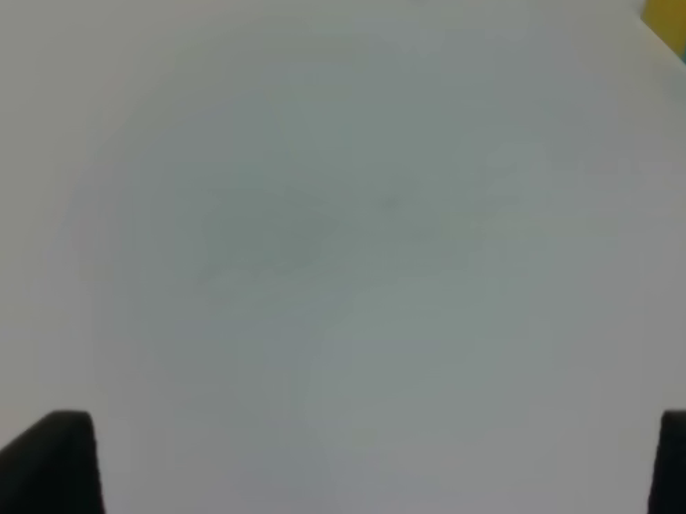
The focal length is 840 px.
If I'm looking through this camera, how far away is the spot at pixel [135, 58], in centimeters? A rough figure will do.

48 cm

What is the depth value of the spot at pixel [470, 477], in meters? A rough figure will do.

0.33 m

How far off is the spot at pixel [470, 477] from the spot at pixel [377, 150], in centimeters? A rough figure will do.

18 cm

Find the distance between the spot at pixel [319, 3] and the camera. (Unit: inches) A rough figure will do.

20 in

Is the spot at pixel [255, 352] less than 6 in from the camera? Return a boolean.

false

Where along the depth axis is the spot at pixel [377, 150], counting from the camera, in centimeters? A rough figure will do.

43 cm

